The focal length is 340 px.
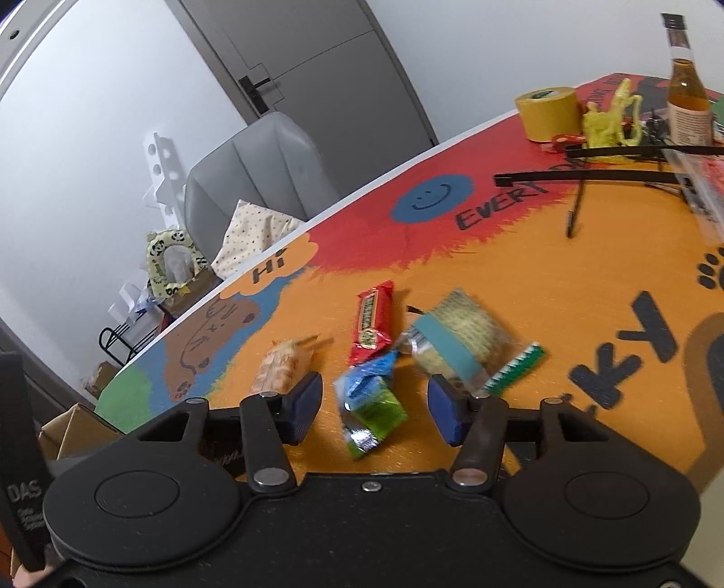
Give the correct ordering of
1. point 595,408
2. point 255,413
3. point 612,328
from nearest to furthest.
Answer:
point 255,413 < point 595,408 < point 612,328

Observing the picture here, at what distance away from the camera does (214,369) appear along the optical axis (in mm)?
314

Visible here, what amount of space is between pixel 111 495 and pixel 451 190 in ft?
1.170

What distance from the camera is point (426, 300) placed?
24.2cm

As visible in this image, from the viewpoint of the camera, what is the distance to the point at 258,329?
1.067 ft

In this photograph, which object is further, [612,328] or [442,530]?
[612,328]

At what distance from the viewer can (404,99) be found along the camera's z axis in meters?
1.618

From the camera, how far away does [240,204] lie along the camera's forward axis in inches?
35.37

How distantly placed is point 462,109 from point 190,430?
1534 mm

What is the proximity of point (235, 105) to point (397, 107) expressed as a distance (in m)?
0.861

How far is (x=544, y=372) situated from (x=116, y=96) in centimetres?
207.1

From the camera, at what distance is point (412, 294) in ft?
0.831

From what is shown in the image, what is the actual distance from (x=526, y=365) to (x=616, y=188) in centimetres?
18.7

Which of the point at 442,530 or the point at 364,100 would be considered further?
the point at 364,100

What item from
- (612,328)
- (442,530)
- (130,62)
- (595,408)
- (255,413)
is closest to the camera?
(442,530)

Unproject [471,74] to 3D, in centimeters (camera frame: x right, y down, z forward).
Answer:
(37.1, -83.1, 101.6)

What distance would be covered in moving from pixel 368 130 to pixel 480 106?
2.382ft

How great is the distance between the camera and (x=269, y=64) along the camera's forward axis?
4.412ft

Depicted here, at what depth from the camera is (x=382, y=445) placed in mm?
176

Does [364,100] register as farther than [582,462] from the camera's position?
Yes

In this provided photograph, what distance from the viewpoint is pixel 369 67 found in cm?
147.8

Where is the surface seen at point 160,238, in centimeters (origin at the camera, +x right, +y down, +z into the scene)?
(-98.4, -28.6, 134.8)

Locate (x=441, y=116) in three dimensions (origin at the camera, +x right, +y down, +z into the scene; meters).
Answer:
(0.358, -0.927, 1.512)
